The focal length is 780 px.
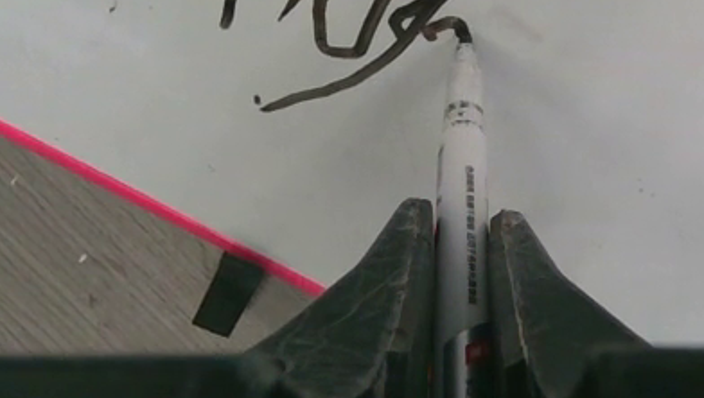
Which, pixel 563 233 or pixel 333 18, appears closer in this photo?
pixel 333 18

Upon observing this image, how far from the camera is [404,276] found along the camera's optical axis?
10.9 centimetres

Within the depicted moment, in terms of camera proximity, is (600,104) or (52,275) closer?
(600,104)

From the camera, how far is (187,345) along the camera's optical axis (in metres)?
0.292

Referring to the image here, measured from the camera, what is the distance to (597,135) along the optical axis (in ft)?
0.622

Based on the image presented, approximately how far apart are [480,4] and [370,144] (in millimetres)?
55

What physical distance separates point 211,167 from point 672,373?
217 mm

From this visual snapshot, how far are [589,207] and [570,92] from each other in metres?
0.037

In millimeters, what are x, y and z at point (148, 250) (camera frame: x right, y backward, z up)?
(-70, -291, -17)

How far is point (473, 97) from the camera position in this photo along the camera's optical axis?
16.1cm

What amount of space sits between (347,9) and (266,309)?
0.442 feet

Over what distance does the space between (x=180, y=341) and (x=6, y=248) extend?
0.218 ft

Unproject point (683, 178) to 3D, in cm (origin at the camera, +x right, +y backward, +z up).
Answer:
(8.5, -18.9, 0.5)

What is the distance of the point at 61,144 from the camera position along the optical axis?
0.256 metres

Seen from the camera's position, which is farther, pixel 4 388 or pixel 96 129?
pixel 96 129

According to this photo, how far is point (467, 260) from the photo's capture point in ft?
0.419

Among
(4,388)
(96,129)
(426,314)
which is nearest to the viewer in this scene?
(4,388)

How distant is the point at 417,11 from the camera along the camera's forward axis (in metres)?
0.185

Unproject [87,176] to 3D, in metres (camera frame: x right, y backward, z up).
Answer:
(-0.083, -0.265, 0.008)

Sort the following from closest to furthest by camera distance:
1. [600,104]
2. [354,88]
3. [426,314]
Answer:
[426,314]
[600,104]
[354,88]

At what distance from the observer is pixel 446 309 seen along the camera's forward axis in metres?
0.120

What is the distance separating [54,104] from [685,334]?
200 mm

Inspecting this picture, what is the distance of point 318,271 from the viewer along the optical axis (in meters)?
0.259
